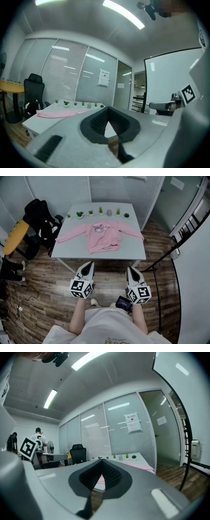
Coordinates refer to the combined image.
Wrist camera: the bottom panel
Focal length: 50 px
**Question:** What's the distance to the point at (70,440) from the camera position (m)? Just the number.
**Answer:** 2.14

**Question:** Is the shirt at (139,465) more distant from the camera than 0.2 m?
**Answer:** Yep

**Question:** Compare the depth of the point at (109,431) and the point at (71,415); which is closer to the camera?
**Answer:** point at (109,431)

